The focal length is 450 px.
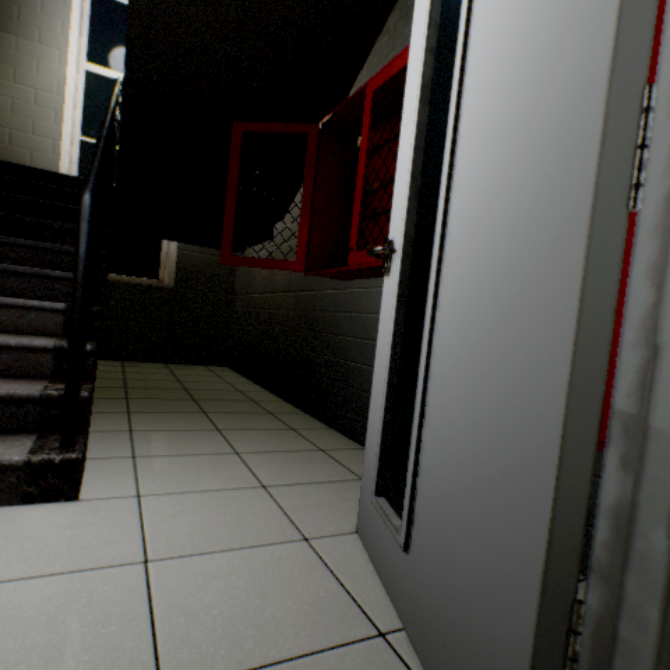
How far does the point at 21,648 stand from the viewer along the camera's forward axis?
37.1 inches

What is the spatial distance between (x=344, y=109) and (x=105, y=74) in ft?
14.5

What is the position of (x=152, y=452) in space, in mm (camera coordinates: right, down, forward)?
(-917, 602, 2291)

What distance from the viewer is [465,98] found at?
1.05 meters

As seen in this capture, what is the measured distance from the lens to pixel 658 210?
0.58 metres

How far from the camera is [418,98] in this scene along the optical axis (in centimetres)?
136

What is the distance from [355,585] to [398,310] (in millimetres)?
816

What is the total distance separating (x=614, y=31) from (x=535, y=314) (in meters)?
0.39

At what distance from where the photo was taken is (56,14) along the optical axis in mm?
5332

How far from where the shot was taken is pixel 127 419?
291cm

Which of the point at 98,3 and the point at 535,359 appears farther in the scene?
the point at 98,3

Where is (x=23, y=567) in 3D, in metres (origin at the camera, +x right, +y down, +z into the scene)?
(-0.84, 0.63, 1.23)

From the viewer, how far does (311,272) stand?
9.86 ft

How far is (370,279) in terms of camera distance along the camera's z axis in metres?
2.90

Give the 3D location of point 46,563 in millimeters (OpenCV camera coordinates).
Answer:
(-795, 635, 1256)

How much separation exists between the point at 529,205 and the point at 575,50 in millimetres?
226

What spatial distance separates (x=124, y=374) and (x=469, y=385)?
4.57 meters

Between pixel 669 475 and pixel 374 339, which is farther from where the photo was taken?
pixel 374 339

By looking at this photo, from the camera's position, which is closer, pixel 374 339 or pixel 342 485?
pixel 342 485

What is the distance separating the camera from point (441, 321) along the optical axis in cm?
104

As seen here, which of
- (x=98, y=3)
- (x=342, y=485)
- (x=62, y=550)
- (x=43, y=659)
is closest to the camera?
(x=43, y=659)

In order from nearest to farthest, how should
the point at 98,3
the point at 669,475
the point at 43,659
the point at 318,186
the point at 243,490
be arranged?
the point at 669,475, the point at 43,659, the point at 243,490, the point at 318,186, the point at 98,3

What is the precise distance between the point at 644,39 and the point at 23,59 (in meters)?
6.57
